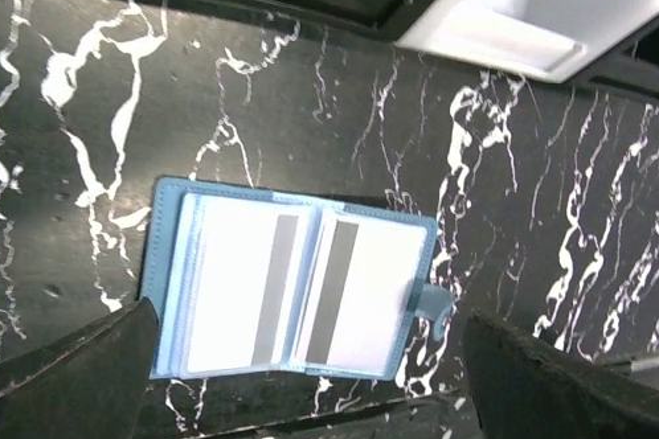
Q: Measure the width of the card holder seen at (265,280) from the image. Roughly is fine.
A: Approx. 4 in
